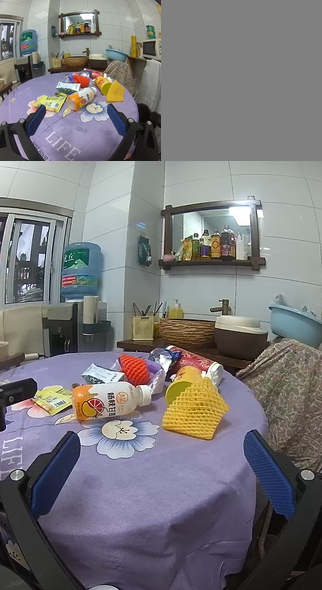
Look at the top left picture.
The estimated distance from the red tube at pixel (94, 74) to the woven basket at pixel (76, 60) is 0.526m.
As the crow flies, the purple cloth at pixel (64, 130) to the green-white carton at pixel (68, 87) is 0.206m.
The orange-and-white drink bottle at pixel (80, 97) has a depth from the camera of 0.259m.
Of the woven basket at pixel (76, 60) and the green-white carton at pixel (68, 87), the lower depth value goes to the green-white carton.
